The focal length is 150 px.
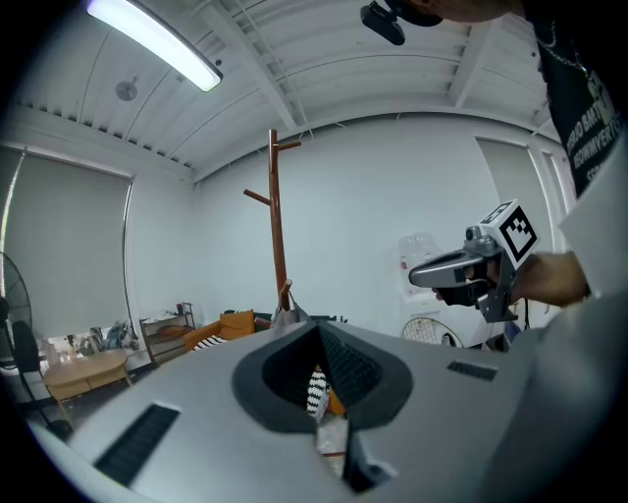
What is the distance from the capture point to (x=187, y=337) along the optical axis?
116.2cm

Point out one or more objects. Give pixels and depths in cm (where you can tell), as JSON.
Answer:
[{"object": "cap", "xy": [286, 313]}, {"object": "coat rack", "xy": [276, 216], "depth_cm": 44.7}]

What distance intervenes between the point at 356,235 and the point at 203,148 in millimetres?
2394

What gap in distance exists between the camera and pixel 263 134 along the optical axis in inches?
60.04

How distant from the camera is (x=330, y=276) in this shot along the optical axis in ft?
4.657

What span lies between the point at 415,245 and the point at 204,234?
8.795 feet

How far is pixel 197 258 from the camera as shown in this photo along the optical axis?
198.7 cm

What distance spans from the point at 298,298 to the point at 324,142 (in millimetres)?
1789

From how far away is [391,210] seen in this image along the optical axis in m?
1.297

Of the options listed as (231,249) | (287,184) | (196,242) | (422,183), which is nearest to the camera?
(422,183)

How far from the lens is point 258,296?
163.3 centimetres

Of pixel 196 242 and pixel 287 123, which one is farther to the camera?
pixel 196 242

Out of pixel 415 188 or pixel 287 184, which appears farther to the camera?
pixel 287 184

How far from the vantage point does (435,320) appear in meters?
0.888

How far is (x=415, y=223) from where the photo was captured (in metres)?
1.226

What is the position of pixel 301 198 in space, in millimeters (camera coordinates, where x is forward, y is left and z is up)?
(1552, 153, 566)

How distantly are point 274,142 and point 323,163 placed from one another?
3.976 feet

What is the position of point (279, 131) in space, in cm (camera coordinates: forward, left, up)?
(146.6, 44.0, 144.0)
